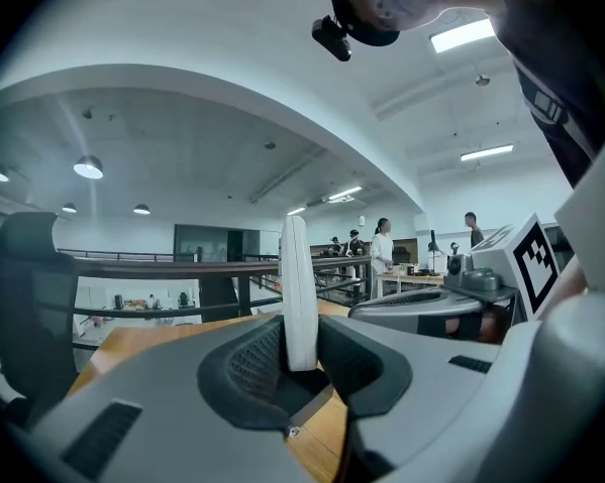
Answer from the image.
**For the point at column 406, row 210 and the point at column 322, row 153, which is farther from the camera?**
the point at column 406, row 210

**I'd like the distance from the camera to the point at column 273, row 101. No need to be exact.**
1.0 metres

**which one is more distant the point at column 380, row 141 or the point at column 265, row 184**
the point at column 265, row 184

**depth of the point at column 385, row 193
No need to be exact.**
5.3 metres

**The point at column 412, row 256 from the point at column 273, row 101, distance? No need to be exact.**
5.7 metres

**Tell me the distance between the point at column 385, row 193 and the point at column 322, row 153. No need to be exact.**
3.2 metres

